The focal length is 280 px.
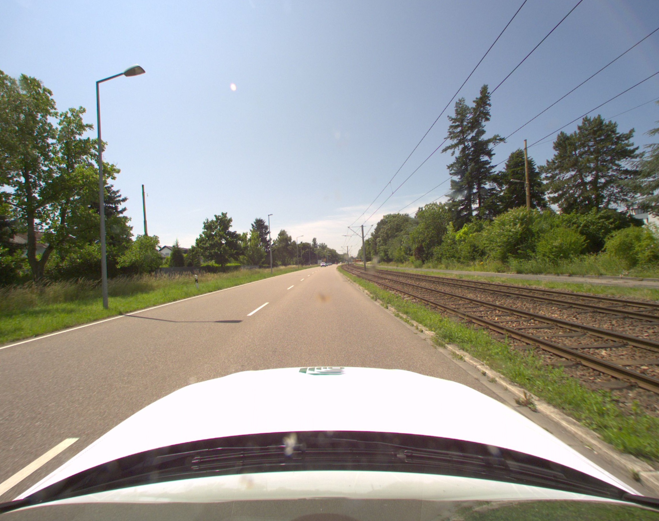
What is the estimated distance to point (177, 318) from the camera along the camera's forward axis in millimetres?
8168

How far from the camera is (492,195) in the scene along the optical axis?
44556 mm

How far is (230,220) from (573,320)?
142 ft

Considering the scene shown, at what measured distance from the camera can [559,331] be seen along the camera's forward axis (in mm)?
6160

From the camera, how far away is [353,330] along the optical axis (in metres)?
6.50

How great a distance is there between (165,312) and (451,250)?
3532 centimetres

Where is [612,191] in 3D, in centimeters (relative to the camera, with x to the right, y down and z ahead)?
(3043, -735, 3145)

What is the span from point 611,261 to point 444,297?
12.9 metres

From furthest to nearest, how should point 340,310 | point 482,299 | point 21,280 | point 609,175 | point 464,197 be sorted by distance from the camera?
point 464,197, point 609,175, point 21,280, point 482,299, point 340,310

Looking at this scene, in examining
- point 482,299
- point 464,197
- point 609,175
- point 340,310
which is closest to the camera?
point 340,310

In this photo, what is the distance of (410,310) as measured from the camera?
7981 millimetres

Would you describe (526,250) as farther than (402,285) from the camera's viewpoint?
Yes

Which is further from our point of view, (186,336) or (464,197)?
(464,197)

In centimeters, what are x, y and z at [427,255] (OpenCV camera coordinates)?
(1698, -78, 4978)

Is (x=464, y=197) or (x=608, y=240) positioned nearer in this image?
(x=608, y=240)

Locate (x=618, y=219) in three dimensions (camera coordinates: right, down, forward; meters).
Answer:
(29.40, -4.17, 29.83)

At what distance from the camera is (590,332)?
5675mm

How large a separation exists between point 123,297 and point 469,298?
15279mm

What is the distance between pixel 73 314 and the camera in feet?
27.1

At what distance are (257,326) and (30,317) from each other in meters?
6.97

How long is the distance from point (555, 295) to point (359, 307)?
24.4ft

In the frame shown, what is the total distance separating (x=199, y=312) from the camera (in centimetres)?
916

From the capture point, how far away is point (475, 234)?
122ft
